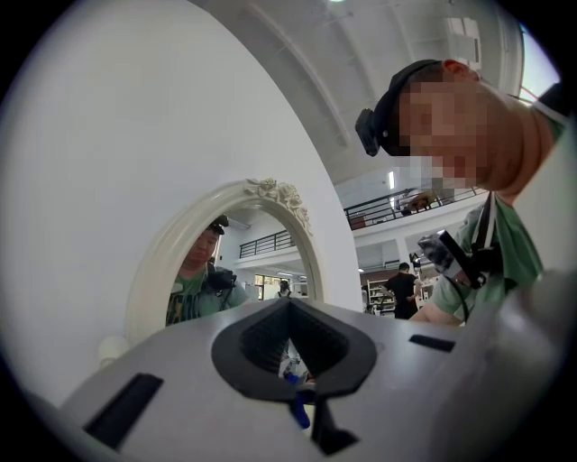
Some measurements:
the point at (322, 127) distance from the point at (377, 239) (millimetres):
3735
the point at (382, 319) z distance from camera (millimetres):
62
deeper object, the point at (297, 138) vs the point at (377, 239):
point at (377, 239)
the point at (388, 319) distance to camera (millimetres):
60
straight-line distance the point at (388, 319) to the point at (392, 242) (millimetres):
4039
